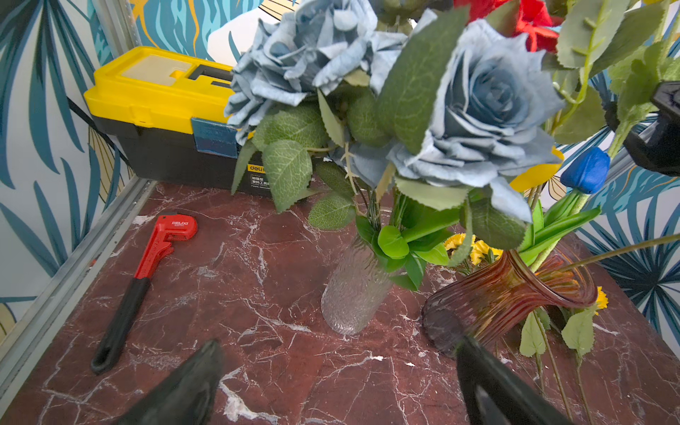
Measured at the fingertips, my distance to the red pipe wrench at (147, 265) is 38.4 centimeters.
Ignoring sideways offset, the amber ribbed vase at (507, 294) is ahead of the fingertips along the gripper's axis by 15.2 centimeters.
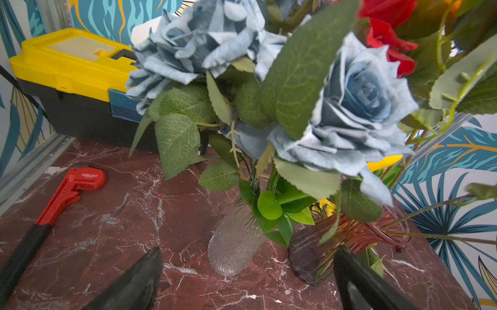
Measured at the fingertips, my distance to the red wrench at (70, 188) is 39.3 centimeters.
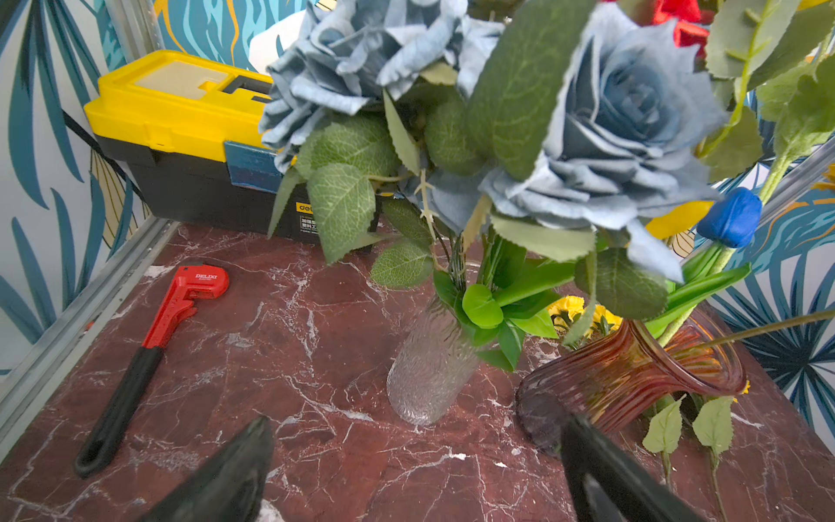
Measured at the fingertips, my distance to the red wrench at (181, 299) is 38.8 centimeters.
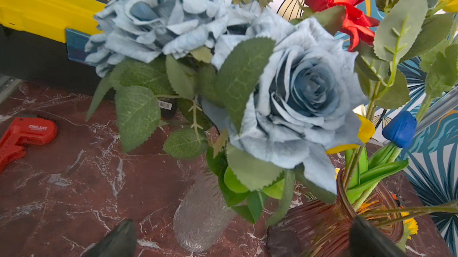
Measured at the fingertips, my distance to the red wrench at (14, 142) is 42.8 centimeters.
